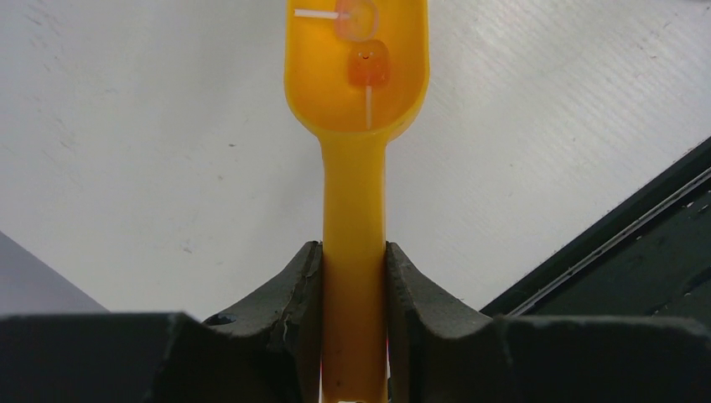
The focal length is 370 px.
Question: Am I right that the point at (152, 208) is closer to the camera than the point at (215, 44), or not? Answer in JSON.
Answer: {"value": false}

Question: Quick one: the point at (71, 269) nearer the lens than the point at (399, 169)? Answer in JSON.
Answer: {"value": false}

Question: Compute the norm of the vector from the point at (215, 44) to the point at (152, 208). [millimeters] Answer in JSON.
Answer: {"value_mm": 184}

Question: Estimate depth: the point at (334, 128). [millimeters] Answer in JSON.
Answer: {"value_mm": 131}

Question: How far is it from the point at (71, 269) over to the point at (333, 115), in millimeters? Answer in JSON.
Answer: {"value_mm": 470}

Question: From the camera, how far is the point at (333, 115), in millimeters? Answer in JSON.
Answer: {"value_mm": 131}

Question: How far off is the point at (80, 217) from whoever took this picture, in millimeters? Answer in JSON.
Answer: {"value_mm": 401}

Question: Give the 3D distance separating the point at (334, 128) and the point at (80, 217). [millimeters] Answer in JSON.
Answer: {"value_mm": 408}

